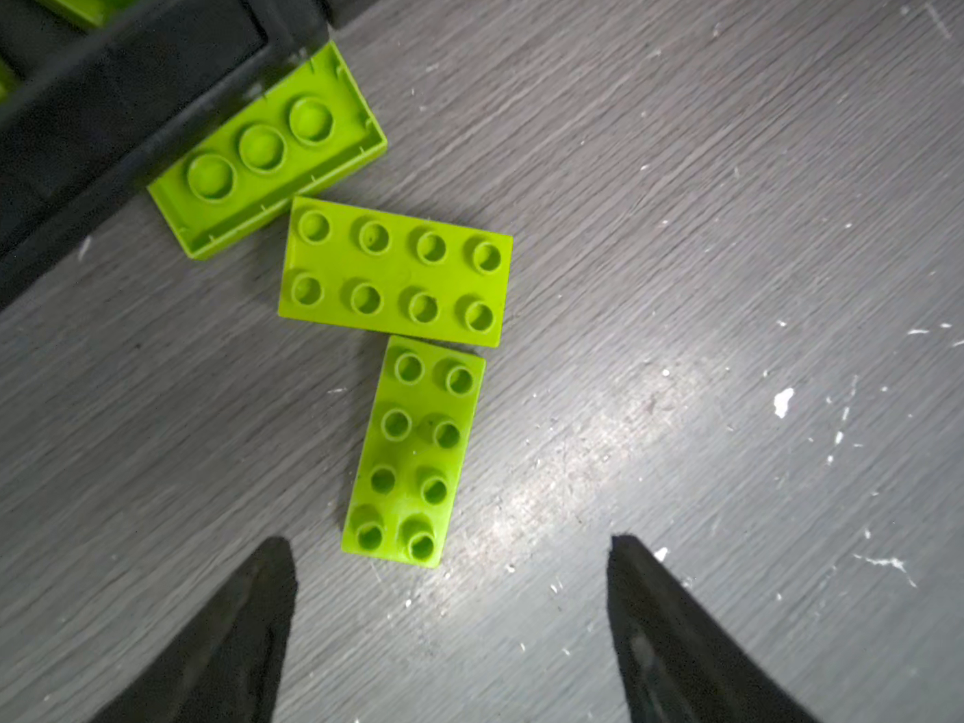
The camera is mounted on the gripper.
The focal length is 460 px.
Prompt: Starting from the current fingertip position, how should the arm move in the gripper frame to reach the lime green brick at (426, 398)? I need it in metres.
Response: 0.004 meters to the left; 0.000 meters up; 0.053 meters forward

Prompt: Identify whether the lime green lego at (303, 135) is left or right of the gripper in the image.
A. right
B. left
Response: B

Prompt: Tell me the up/down offset of the lime green lego at (303, 135) relative to the end effector's line of sight in the wrist image.
A. 0.069 meters down
B. 0.069 meters up
Response: B

Prompt: In the direction the gripper is pointing, how far off is the lime green lego at (303, 135)?
A. 0.360 meters
B. 0.038 meters
C. 0.170 meters
D. 0.081 meters
Response: D

